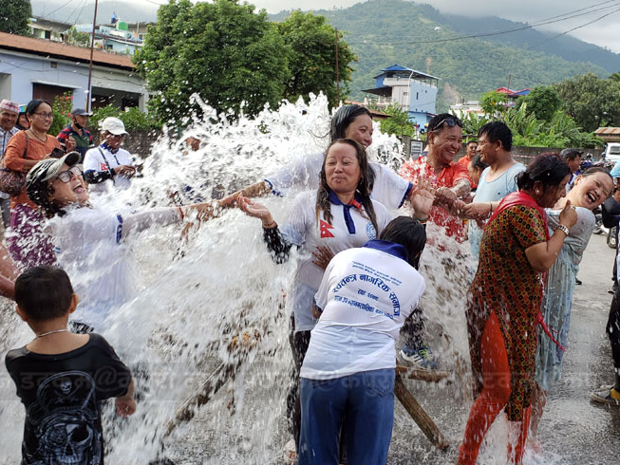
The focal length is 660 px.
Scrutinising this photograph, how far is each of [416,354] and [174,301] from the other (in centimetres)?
242

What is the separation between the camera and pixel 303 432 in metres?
2.91

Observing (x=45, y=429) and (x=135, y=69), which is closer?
(x=45, y=429)

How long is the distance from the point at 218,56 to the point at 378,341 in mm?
28223

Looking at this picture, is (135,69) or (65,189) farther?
(135,69)

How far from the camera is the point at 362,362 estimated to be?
2814 millimetres

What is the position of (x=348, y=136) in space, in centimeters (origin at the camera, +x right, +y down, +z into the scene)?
(25, -61, 418)

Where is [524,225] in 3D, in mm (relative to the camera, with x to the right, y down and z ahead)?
(1170, -39, 3578)

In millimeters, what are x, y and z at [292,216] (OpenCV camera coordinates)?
(-95, -87, 3668)

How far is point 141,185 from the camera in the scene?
5410 mm

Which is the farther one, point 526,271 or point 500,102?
point 500,102

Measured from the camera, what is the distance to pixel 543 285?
14.2 ft

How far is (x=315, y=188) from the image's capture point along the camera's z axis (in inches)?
165

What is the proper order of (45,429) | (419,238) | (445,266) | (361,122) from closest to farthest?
(45,429) → (419,238) → (361,122) → (445,266)

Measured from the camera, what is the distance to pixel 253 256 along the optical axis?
15.0 ft

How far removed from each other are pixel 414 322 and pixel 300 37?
128 feet

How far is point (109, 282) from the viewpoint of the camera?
11.3 ft

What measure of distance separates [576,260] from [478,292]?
46.4 inches

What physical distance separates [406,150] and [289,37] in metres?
19.5

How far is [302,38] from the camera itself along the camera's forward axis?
42.2 meters

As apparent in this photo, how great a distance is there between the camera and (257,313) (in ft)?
15.3

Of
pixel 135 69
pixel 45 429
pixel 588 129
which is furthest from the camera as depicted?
pixel 588 129

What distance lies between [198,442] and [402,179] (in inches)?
80.6
